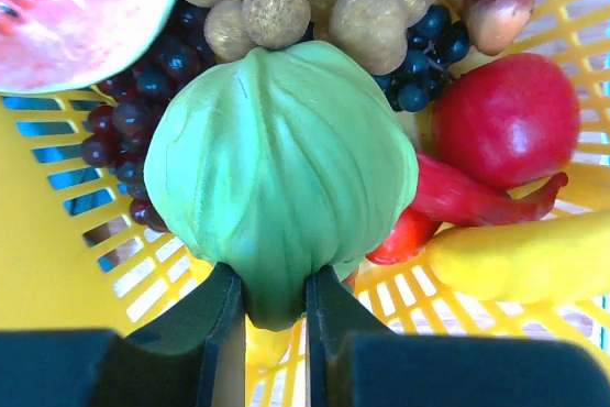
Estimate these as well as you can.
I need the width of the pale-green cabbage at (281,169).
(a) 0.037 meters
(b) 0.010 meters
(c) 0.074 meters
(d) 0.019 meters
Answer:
c
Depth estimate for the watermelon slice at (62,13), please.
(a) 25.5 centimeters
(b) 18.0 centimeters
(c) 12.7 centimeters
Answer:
b
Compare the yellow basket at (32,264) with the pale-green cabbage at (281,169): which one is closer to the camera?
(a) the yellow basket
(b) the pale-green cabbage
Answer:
b
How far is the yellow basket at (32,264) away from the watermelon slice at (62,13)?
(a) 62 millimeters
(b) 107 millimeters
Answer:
b
